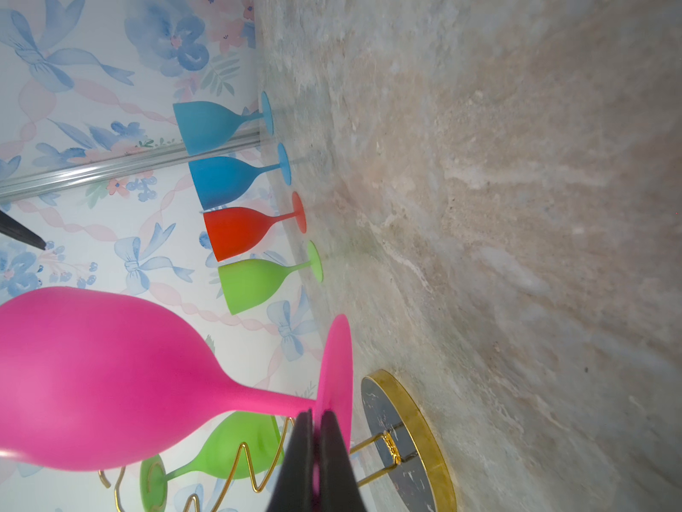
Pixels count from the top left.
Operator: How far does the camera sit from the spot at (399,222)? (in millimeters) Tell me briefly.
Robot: In camera coordinates, the spot at (399,222) has a depth of 236 millimeters.
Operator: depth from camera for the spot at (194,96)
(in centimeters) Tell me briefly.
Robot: The distance from the camera to the spot at (194,96) is 64 centimeters.
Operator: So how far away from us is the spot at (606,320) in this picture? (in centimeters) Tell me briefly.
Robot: In camera coordinates, the spot at (606,320) has a depth of 12 centimeters.
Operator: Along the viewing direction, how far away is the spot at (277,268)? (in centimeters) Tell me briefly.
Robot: From the lens, the spot at (277,268) is about 49 centimeters away.
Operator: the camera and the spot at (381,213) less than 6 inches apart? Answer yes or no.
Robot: no
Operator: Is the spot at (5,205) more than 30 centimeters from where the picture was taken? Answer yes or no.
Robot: yes
